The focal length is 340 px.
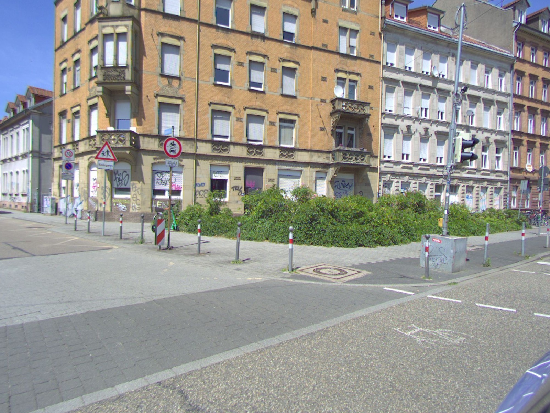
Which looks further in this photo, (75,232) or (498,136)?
(498,136)

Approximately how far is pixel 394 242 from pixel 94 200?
1699 centimetres

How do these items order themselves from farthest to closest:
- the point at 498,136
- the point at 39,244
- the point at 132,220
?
the point at 498,136
the point at 132,220
the point at 39,244

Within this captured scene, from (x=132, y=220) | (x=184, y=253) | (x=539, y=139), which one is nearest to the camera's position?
(x=184, y=253)

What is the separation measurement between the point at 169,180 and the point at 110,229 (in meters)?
5.24

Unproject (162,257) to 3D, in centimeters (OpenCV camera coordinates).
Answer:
(-279, 121, 840)

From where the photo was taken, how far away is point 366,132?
25413 millimetres

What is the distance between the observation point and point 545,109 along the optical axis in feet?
112

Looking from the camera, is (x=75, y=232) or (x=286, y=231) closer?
(x=286, y=231)

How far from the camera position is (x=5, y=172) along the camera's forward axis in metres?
33.9

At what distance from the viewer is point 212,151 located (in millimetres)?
20890

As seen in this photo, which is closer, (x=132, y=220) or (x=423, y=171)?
(x=132, y=220)

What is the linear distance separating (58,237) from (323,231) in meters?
9.29

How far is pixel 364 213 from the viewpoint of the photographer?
42.5 ft

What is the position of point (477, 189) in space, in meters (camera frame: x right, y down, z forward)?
(17.76, -1.44, 30.57)

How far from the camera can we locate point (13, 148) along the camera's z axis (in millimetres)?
31653

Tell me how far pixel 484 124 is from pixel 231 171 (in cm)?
2371

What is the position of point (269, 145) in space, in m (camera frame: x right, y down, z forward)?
(-0.37, -3.88, 22.36)

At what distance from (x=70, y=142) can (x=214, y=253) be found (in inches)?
741

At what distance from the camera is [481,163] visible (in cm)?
3065

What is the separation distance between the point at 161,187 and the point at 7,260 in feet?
40.3

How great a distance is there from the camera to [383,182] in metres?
26.3

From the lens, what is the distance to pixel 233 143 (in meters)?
21.3
